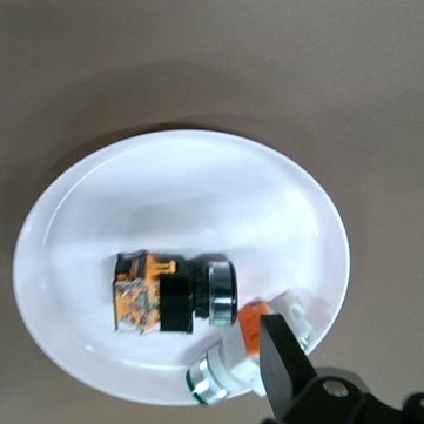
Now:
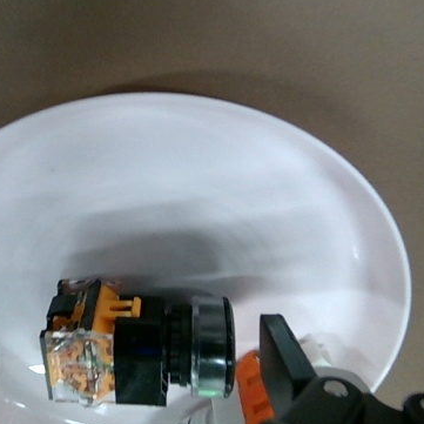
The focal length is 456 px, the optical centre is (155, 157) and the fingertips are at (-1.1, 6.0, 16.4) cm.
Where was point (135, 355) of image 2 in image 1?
[173, 297]
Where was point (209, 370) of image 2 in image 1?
[221, 306]
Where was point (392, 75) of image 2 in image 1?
[330, 114]
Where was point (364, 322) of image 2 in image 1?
[324, 278]
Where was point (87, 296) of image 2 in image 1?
[138, 262]
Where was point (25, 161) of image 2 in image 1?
[99, 174]
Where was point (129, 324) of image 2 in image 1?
[169, 277]
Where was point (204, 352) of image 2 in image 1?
[218, 295]
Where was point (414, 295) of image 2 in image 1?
[351, 258]
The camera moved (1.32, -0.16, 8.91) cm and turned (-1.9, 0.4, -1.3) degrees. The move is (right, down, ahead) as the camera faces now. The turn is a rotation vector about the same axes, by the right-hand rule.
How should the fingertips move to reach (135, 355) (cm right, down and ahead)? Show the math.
Same point in image 1: (173, 297)
Lens distortion: small
Without the rotation = (173, 297) rotated by (1.9, -0.4, 1.3) degrees = (167, 281)
Disparity in y = 281 - 355 = -74 px
Pixels from centre = 281 - 157 = 124 px
Depth = (focal length * move down - pixels from centre * move ahead) / disparity = (456 * (-0.16) - 124 * 8.91) / (-74) = (-72.96 - 1104.84) / (-74) = -1177.8 / (-74) = 15.9 cm
Right of the camera = (x - centre x) * depth / focal length = (135 - 155) * 15.9 / 456 = -0.7 cm
Down from the camera = (y - centre y) * depth / focal length = (355 - 157) * 15.9 / 456 = 6.9 cm
From the fingertips = (right, down, depth) - fingertips = (-0.7, 6.9, 15.9) - (-1.1, 6.0, 16.4) = (0.4, 0.9, -0.5) cm
Between the fingers? yes
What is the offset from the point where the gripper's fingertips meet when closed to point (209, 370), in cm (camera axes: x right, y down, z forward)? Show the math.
Same point in image 1: (221, 306)
Lens distortion: small
Without the rotation = (221, 306) rotated by (1.9, -0.4, 1.3) degrees = (214, 291)
Disparity in y = 291 - 370 = -79 px
Pixels from centre = 291 - 157 = 134 px
Depth = (focal length * move down - pixels from centre * move ahead) / disparity = (456 * (-0.16) - 134 * 8.91) / (-79) = (-72.96 - 1193.94) / (-79) = -1266.9 / (-79) = 16.0 cm
Right of the camera = (x - centre x) * depth / focal length = (209 - 155) * 16.0 / 456 = 1.9 cm
Down from the camera = (y - centre y) * depth / focal length = (370 - 157) * 16.0 / 456 = 7.5 cm
From the fingertips = (right, down, depth) - fingertips = (1.9, 7.5, 16.0) - (-1.1, 6.0, 16.4) = (3.0, 1.5, -0.4) cm
Between the fingers? maybe
